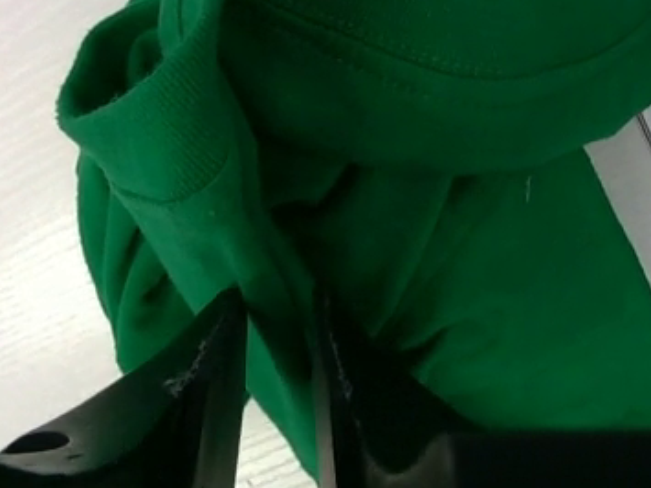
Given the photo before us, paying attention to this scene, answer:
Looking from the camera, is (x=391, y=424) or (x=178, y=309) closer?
(x=391, y=424)

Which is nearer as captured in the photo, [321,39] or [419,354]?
[321,39]

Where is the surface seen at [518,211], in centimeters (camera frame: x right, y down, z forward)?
(4.7, -0.8, 17.9)

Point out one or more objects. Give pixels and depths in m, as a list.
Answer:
- green t-shirt (448, 37): 0.142 m

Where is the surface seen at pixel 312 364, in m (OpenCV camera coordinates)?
(-0.003, 0.024, 0.149)

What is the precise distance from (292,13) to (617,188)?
0.439 ft

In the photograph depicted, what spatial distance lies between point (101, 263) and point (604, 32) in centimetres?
13.6

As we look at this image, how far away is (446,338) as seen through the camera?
18.9 centimetres

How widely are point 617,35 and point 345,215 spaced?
73 millimetres

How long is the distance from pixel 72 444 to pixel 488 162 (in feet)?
0.368

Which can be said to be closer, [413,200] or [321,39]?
[321,39]

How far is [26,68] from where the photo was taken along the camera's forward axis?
248 millimetres

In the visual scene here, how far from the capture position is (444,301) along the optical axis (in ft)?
0.597

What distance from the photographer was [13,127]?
10.04 inches

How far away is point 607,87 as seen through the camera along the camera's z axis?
0.543 ft

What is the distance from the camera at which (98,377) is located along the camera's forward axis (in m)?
0.275

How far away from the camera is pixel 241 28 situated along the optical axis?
0.450 feet

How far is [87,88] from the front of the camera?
0.138 meters
